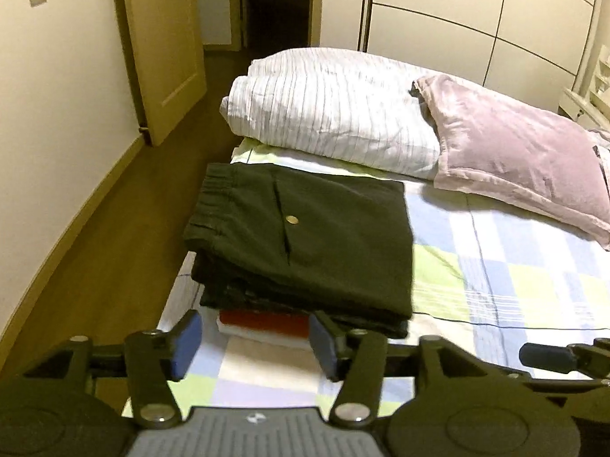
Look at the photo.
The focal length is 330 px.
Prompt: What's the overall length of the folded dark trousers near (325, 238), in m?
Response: 0.299 meters

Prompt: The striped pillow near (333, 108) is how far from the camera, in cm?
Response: 73.3 centimeters

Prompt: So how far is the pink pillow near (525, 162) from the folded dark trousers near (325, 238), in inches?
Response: 25.0 inches

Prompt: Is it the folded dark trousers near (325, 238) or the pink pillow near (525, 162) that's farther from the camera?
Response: the pink pillow

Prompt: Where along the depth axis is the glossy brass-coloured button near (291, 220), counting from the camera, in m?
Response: 0.419 meters

